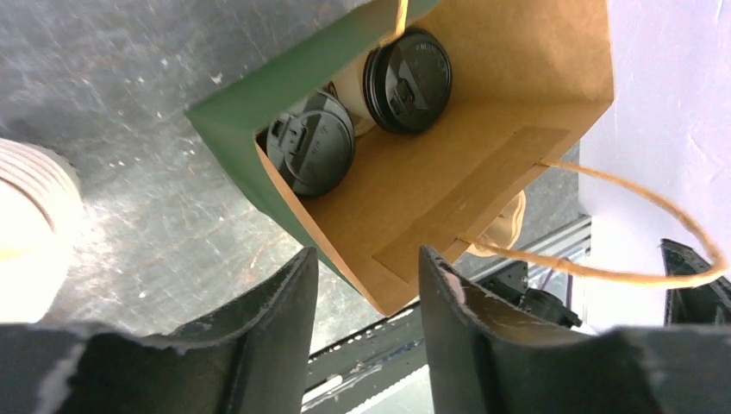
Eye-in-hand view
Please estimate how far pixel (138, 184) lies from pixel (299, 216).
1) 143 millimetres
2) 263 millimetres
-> 2)
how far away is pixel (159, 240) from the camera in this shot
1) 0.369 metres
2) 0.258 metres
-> 1)
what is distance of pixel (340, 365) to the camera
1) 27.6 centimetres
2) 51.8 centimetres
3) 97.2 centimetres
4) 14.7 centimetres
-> 2)
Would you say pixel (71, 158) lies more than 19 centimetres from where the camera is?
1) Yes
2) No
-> 1)
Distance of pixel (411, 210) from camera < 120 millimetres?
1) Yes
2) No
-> 2)
